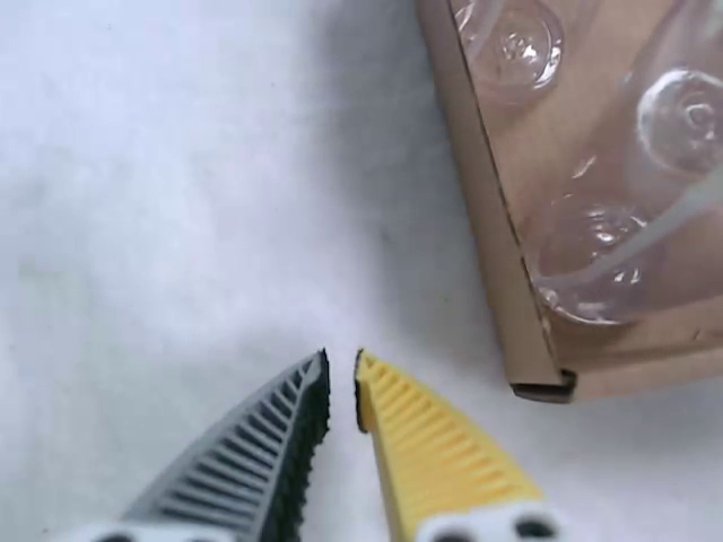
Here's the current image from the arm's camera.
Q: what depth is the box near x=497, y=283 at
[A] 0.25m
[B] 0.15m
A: B
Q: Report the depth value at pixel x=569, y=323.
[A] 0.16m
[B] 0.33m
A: A
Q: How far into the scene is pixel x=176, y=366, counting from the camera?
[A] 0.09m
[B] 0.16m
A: B
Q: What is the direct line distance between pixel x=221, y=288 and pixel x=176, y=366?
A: 0.03m
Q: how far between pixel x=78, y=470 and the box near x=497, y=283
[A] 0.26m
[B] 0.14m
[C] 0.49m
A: B
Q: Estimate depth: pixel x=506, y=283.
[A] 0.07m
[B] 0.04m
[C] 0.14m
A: C
